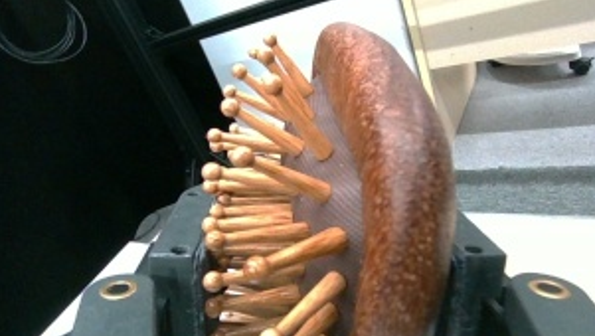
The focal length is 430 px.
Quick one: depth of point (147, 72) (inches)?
Looks like 51.9in.

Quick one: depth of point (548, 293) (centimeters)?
Close to 7.6cm.

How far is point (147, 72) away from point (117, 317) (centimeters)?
Just about 136.6cm.

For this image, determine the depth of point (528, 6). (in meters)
Somewhere near 1.127m.

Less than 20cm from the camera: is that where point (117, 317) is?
yes

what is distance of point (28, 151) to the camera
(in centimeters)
I'd estimate 118.8cm.

